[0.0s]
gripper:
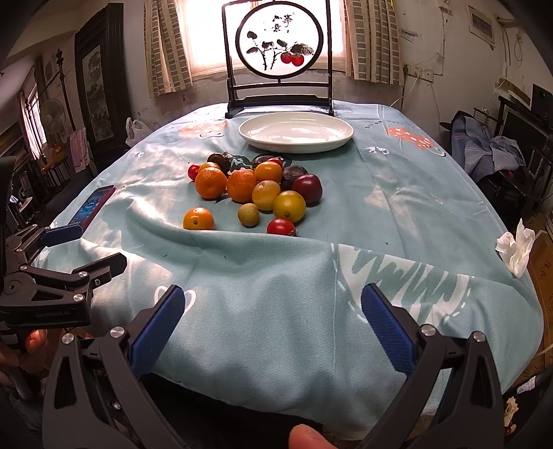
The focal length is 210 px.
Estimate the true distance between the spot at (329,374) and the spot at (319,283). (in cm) About 7.2 cm
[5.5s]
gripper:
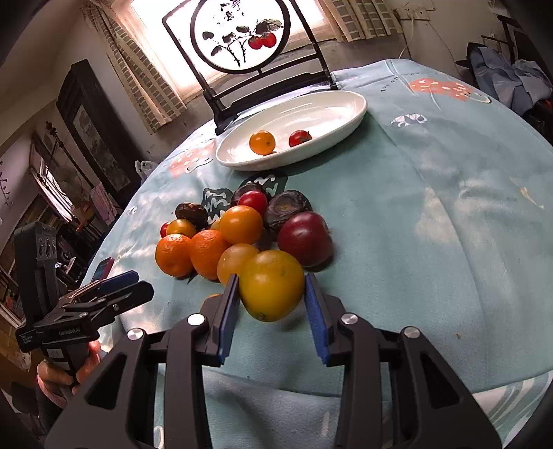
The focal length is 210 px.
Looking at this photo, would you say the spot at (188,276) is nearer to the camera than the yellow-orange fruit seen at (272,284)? No
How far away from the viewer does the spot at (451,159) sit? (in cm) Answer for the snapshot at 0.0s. About 36.8 cm
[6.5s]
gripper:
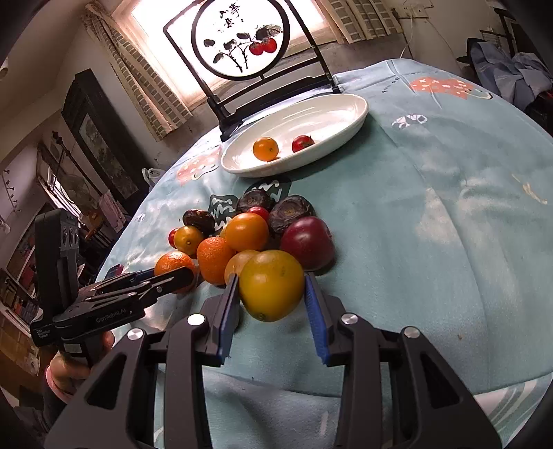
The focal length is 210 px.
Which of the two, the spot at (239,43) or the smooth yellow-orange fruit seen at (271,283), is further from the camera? The spot at (239,43)
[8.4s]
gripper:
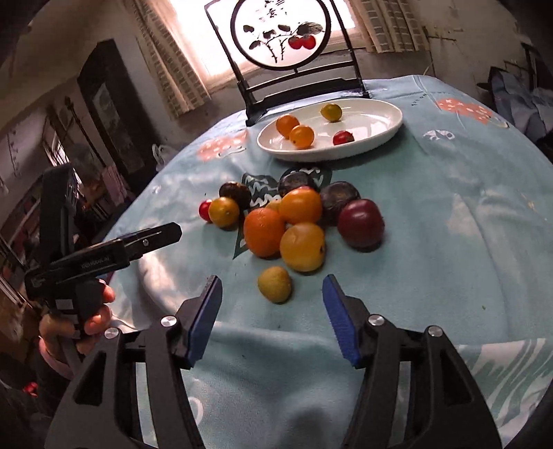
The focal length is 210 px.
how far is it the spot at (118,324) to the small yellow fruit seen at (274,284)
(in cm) About 21.3 cm
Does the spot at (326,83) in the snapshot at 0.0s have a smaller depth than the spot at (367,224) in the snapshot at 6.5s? No
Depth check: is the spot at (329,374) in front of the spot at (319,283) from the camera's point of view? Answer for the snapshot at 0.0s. Yes
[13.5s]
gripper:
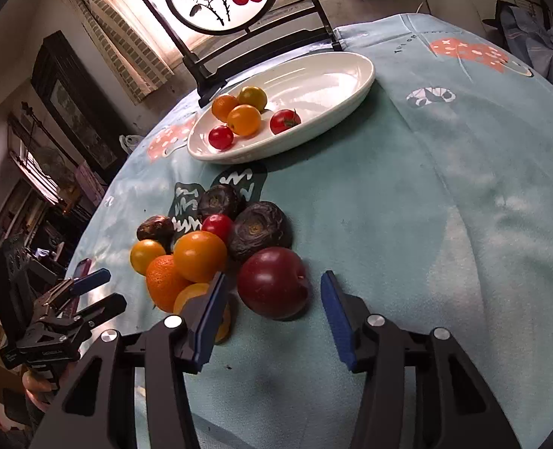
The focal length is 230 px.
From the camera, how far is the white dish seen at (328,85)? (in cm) About 25.8 cm
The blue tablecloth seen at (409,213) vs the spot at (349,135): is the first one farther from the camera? No
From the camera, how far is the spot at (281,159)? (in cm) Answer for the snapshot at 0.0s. About 36.7 cm
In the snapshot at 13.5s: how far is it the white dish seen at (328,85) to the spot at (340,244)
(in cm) About 23.0 cm
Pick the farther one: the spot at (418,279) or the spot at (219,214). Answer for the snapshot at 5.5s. The spot at (219,214)
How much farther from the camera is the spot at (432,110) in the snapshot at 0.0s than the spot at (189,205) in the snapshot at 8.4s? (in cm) 59.4 cm
